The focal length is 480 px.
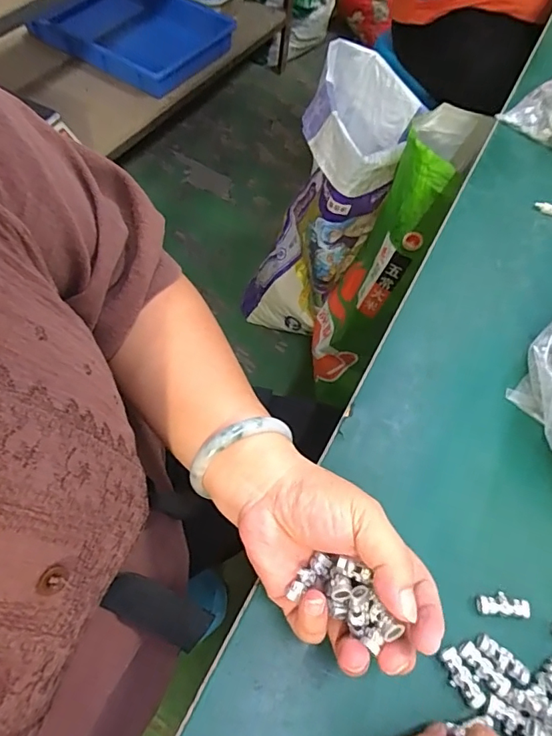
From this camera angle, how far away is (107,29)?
1336 mm

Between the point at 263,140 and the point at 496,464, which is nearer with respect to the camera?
the point at 496,464

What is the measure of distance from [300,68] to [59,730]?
1.902m

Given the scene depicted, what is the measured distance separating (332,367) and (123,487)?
73.5 centimetres

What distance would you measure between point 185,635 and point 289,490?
0.127 m

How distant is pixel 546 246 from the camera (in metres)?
0.462

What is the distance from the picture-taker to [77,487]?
21.7cm

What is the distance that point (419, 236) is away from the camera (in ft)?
2.237

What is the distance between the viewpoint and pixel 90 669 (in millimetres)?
283

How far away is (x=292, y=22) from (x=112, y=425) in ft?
5.789

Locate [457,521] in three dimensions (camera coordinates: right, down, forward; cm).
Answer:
(12.2, 10.3, 32.9)

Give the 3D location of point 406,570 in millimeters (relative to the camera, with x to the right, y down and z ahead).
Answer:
(63, 97, 235)

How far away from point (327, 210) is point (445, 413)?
1.731ft

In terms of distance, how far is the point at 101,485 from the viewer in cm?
23.3

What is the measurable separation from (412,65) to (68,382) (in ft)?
3.449

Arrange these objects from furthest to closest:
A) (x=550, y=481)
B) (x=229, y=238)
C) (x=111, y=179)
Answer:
(x=229, y=238), (x=550, y=481), (x=111, y=179)

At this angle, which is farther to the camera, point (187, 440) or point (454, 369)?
point (454, 369)

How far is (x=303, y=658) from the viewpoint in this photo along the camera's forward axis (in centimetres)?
27.8

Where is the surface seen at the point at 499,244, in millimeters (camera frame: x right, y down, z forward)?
(208, -116, 452)

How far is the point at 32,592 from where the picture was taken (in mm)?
203

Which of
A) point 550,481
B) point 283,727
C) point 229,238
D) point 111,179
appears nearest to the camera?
point 283,727

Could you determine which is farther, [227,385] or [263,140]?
[263,140]

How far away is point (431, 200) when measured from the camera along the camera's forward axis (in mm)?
643
